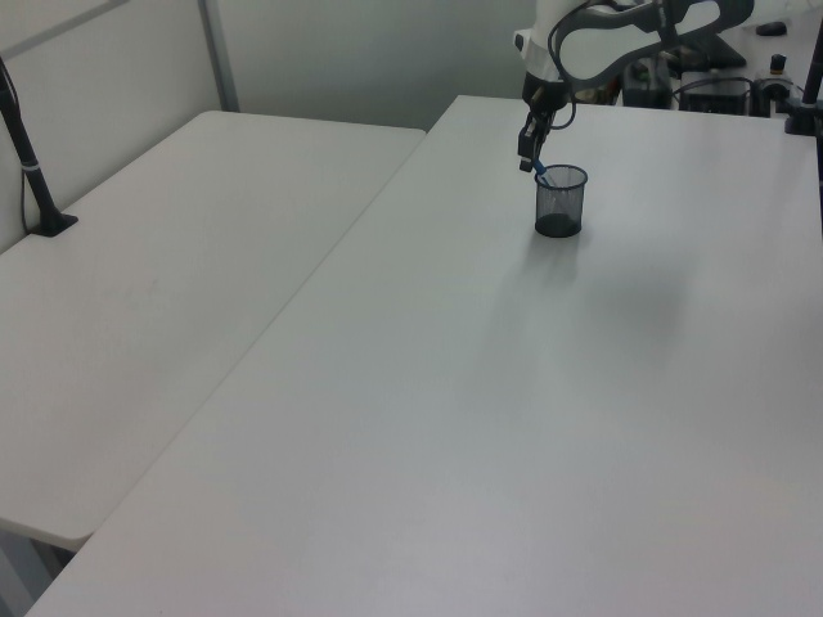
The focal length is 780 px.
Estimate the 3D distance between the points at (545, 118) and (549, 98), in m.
0.050
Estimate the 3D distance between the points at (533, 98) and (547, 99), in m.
0.023
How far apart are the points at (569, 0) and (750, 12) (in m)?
0.259
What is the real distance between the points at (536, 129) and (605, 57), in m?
0.242
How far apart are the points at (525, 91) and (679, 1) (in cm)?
32.1
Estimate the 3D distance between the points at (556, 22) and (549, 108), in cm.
14.2
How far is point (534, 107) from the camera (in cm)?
123.2
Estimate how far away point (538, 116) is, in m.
1.238
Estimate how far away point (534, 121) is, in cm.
124.6
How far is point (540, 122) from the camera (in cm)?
124.4
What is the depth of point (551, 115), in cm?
127.8
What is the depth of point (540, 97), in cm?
121.5
